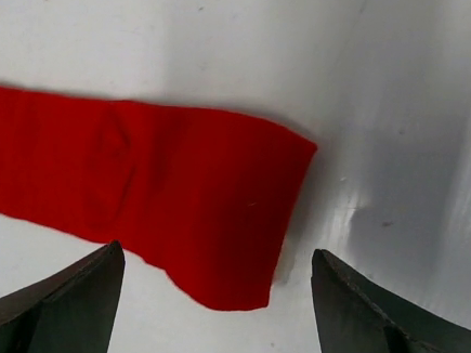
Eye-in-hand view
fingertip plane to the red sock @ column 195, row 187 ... 2 inches
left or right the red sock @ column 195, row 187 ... Left
